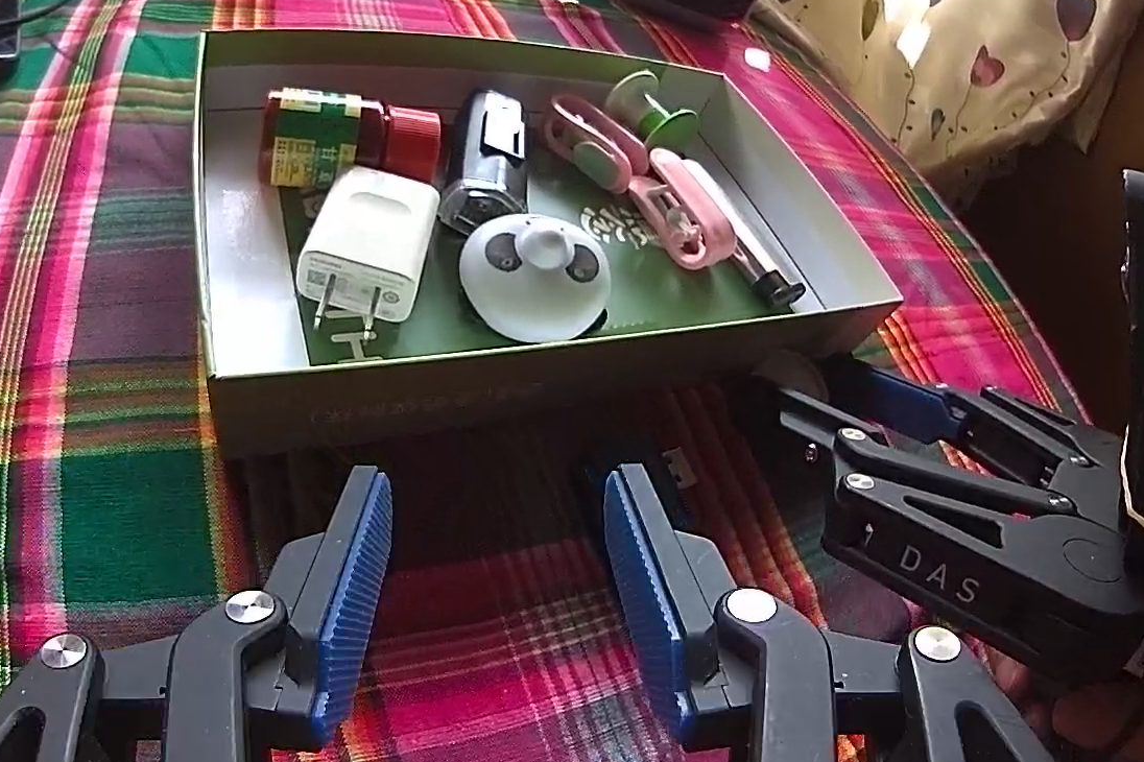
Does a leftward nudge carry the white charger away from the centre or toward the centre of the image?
Away from the centre

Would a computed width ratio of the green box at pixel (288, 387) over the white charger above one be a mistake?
No

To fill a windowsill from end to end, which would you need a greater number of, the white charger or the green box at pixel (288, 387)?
The white charger

